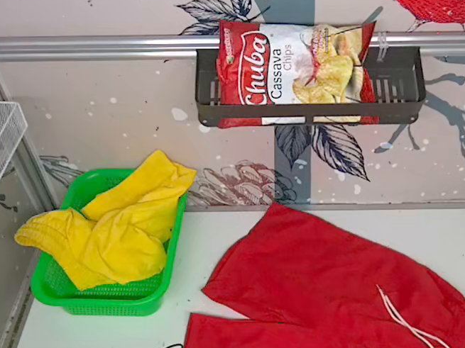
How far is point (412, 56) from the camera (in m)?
0.941
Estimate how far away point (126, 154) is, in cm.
114.9
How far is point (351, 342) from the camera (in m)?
0.975
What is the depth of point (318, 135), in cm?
114.2
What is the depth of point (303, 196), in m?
1.257
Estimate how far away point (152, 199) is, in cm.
111.3
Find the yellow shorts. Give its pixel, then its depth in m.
(121, 233), 1.061 m
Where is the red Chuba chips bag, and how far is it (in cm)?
(258, 63), 89.0 cm
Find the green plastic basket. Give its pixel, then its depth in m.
(51, 285), 1.020 m
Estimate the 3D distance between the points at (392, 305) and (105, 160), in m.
0.702
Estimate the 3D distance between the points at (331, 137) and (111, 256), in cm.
53.9
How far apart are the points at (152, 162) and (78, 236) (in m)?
0.234
